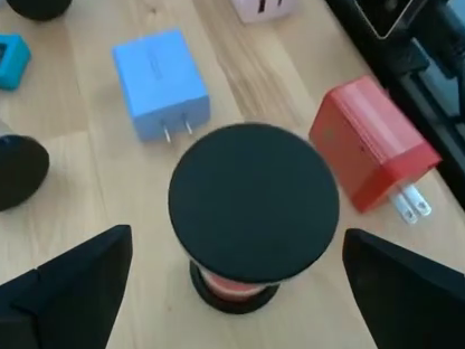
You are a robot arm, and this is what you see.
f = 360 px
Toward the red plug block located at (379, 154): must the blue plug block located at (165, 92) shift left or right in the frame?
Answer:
right
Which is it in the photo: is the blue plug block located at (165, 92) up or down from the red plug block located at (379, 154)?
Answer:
up
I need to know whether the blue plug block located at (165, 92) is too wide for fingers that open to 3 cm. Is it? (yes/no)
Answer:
Yes
